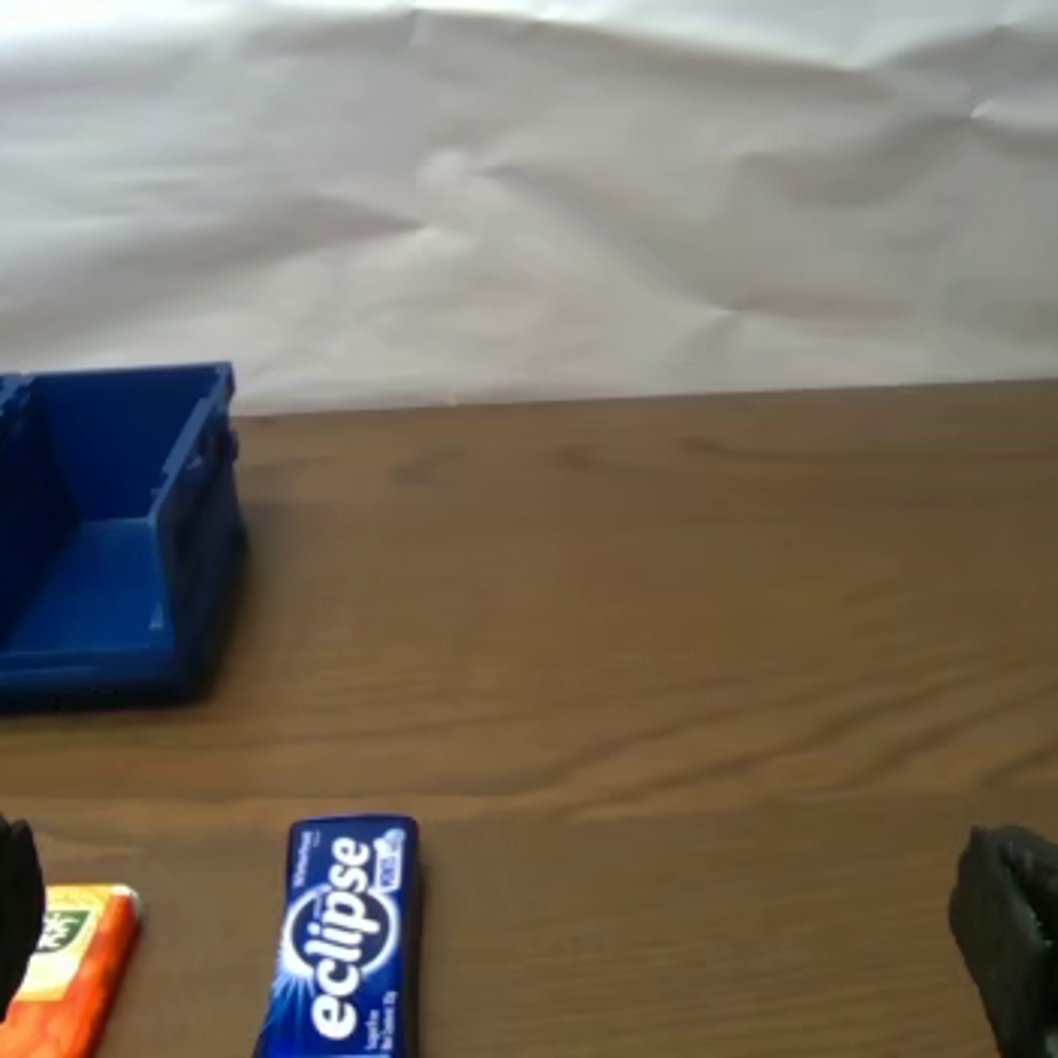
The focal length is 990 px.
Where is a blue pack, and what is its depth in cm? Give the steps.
Pixel: (342, 1011)
Edges: (281, 934), (414, 938)
Apparent size = sqrt((414 - 281)^2 + (938 - 934)^2) = 133 px
Physical size: about 3.5 cm
Depth = focal length * physical size / apparent size = 990 * 3.5 / 133 = 26.1 cm
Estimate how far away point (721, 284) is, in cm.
60.3
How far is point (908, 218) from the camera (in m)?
0.59
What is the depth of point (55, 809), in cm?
33.5
